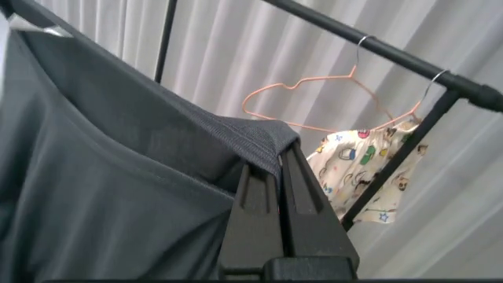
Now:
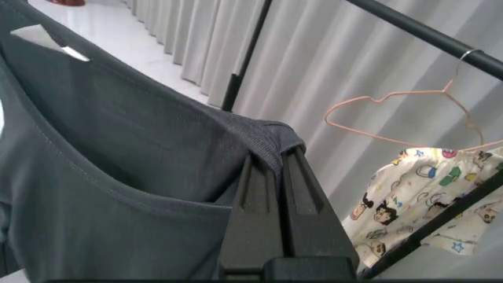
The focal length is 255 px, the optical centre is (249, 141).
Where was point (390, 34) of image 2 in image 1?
[299, 30]
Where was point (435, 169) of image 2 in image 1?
[354, 150]
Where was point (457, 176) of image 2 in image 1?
[373, 153]
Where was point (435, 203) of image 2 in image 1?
[360, 181]
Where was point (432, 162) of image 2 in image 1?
[351, 144]
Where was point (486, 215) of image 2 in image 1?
[400, 184]
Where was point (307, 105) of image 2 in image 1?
[234, 106]
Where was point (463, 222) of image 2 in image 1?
[384, 194]
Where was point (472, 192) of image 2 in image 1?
[387, 166]
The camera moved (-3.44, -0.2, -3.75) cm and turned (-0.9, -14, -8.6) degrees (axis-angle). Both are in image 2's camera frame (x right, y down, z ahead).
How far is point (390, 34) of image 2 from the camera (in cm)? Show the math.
In image 1: (299, 30)
Lens distortion: small
With the camera's turn undone = (299, 30) rotated by (0.9, 14, 8.6) degrees = (388, 29)
Parallax in y = 29 − 34 = -5 px, too small to triangulate
Depth ≈ 104.5 cm
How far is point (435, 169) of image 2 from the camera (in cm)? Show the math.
In image 1: (354, 150)
Lens distortion: small
With the camera's turn undone = (354, 150) rotated by (0.9, 14, 8.6) degrees = (434, 170)
Parallax in x = 434 − 435 = -1 px, too small to triangulate
Depth ≈ 45.7 cm
